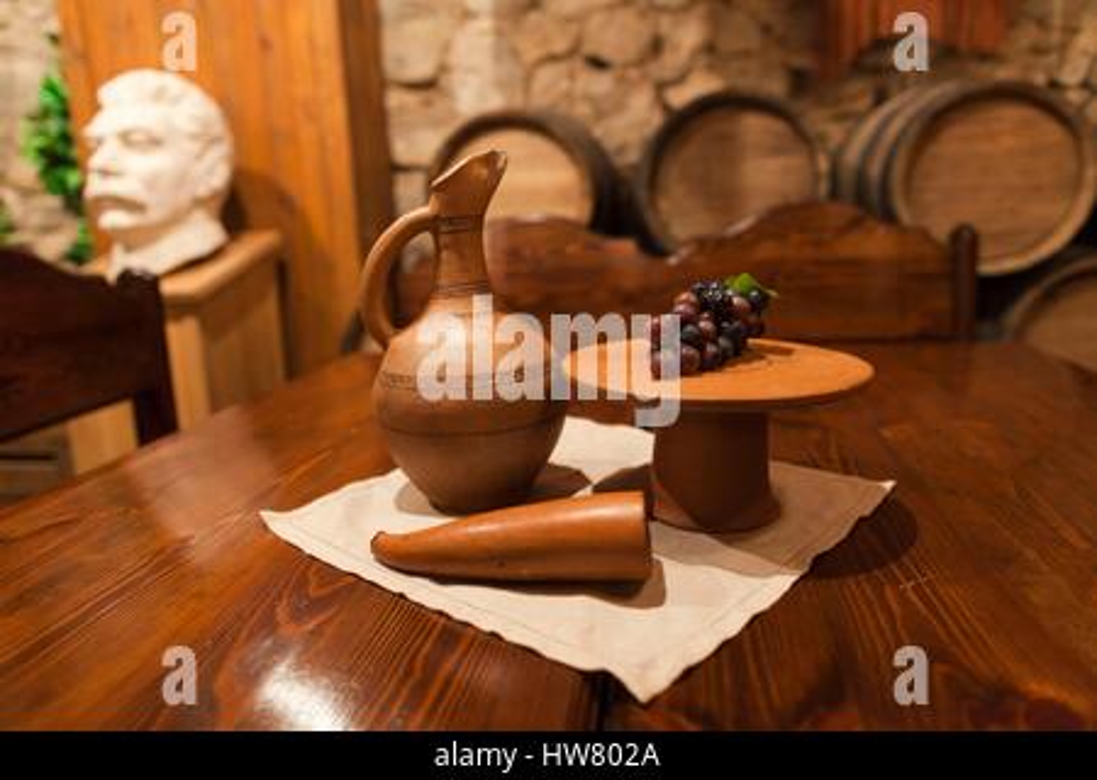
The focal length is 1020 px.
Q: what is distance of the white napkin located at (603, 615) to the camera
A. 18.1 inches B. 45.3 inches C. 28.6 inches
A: C.
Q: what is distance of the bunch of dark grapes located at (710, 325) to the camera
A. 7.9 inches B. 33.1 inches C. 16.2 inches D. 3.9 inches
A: B.
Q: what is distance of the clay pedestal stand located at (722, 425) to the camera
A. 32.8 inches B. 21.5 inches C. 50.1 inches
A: A.
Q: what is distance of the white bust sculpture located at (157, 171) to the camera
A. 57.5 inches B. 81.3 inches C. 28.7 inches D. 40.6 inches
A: B.
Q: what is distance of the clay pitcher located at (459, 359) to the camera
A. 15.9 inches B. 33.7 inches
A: B.
